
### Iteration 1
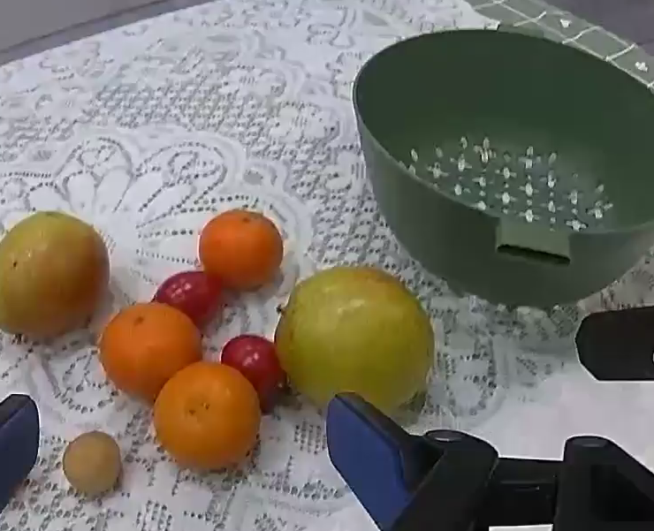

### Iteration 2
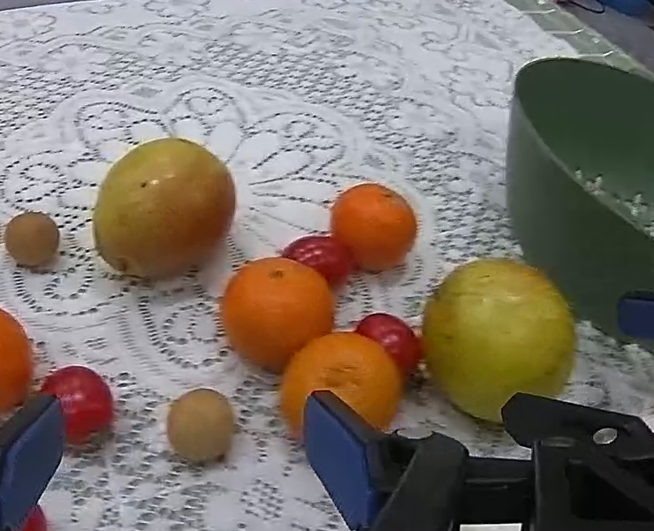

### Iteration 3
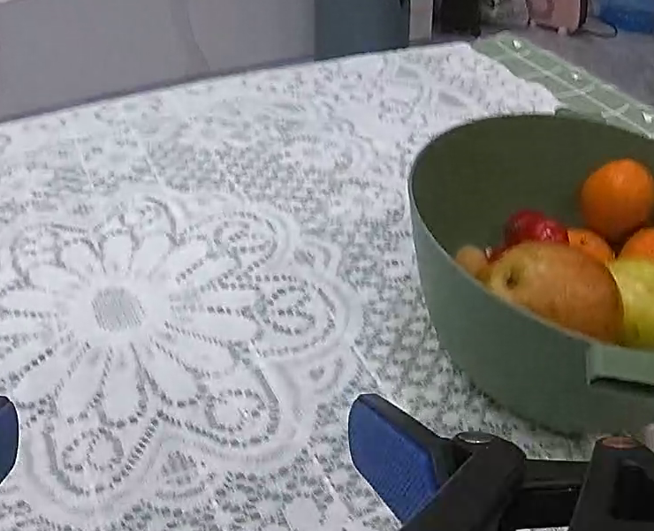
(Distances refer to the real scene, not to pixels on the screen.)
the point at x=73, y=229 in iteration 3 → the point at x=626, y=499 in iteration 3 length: 0.388 m
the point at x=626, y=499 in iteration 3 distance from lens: 0.093 m
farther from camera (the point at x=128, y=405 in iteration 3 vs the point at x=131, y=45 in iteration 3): the point at x=131, y=45 in iteration 3
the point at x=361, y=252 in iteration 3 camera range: 0.400 m
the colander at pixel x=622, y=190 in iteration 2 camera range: 0.427 m
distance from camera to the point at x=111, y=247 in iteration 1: 0.377 m
